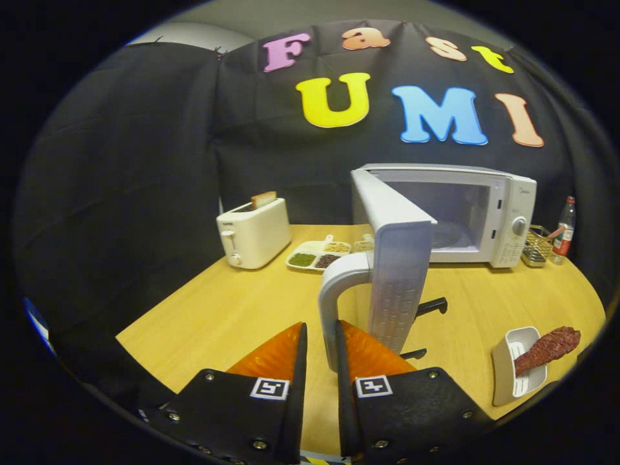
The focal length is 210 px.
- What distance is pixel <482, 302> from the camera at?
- 276 millimeters
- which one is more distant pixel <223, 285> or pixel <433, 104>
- pixel <433, 104>
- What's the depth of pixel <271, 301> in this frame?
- 400 millimeters
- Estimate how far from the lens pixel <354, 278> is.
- 120 millimeters
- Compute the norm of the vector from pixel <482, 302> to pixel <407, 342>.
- 184 millimeters
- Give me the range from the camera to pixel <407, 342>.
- 247 millimeters
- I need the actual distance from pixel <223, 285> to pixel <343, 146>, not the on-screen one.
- 697 millimeters
